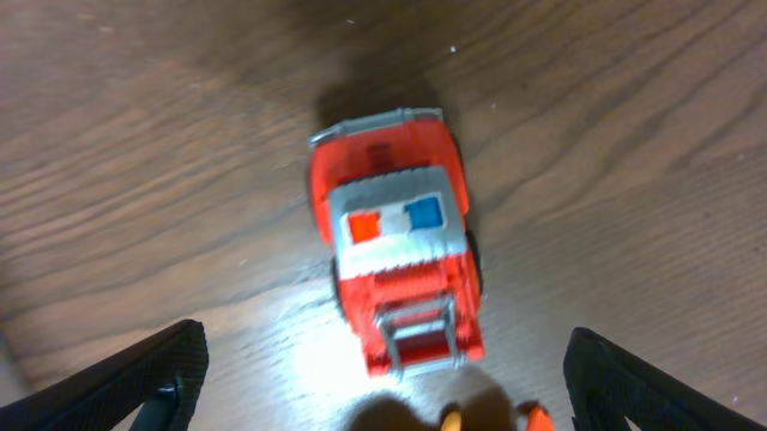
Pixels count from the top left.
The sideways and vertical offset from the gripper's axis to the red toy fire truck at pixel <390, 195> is 3 mm right and 27 mm up.
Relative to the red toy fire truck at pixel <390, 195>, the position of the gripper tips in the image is lower.
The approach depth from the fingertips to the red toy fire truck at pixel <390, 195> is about 37 mm.
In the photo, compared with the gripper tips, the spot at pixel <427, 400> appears lower.
